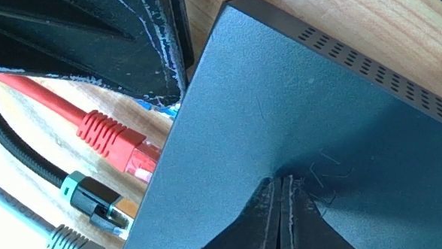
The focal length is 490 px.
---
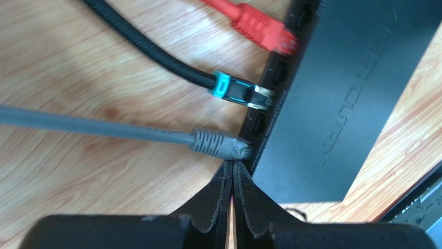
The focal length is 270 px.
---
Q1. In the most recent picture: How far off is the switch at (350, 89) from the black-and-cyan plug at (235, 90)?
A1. 69 mm

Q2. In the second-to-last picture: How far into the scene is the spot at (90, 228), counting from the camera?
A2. 221 mm

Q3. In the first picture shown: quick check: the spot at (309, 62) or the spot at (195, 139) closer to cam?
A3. The spot at (309, 62)

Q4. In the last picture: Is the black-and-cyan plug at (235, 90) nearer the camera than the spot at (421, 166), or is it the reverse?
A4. The black-and-cyan plug at (235, 90)

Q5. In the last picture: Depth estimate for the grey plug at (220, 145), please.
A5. 141 mm

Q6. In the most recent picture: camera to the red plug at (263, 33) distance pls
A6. 124 mm

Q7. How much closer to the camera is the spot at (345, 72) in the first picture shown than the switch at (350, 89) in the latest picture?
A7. 22 mm

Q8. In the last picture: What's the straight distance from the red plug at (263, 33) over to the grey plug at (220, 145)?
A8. 59 mm

